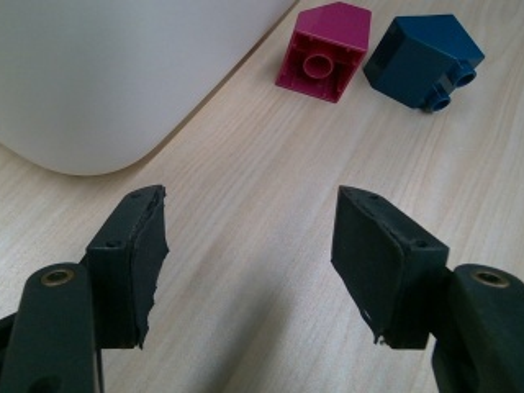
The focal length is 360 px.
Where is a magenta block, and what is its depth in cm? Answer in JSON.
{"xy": [328, 46], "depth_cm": 15.3}
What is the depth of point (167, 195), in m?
0.139
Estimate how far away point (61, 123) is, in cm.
9.9
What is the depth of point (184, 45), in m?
0.109
